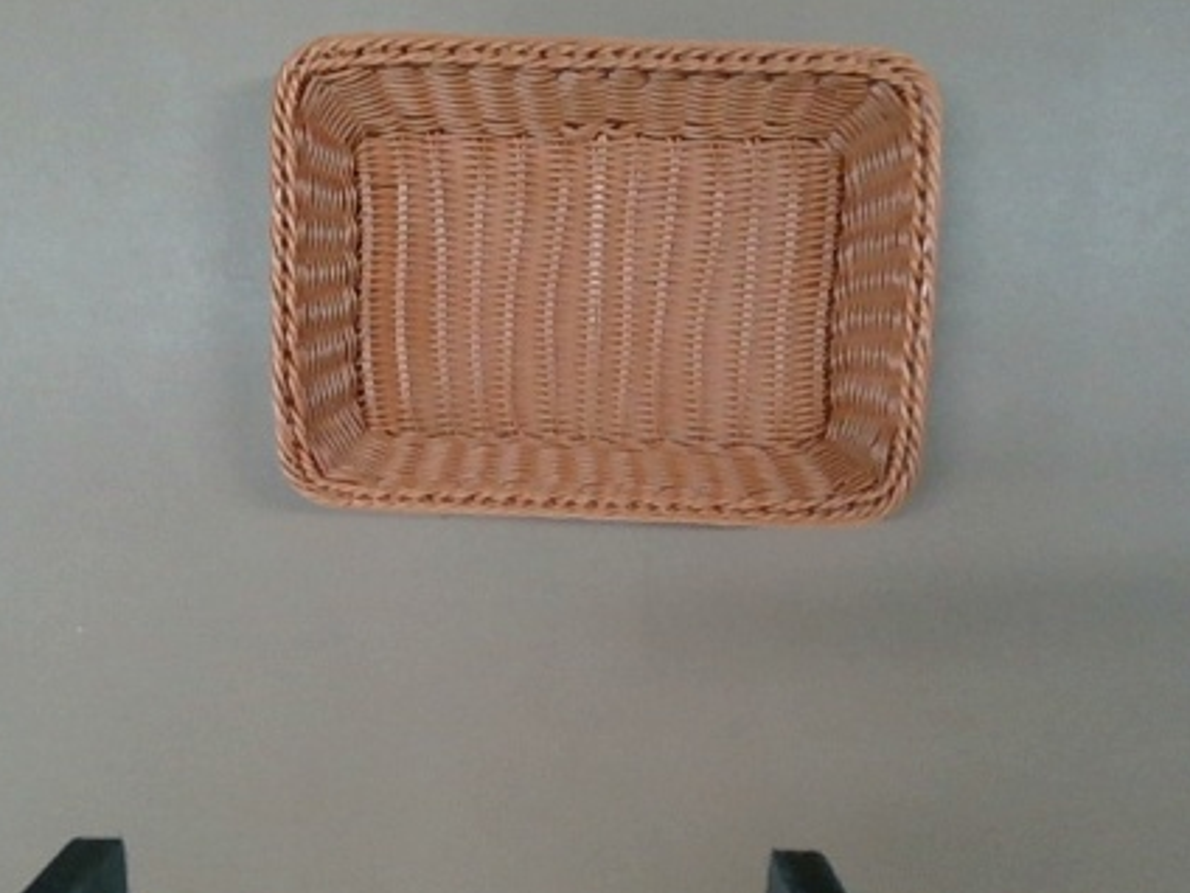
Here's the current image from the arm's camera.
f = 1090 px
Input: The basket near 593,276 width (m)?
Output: About 0.243 m
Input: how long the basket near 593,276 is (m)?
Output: About 0.342 m
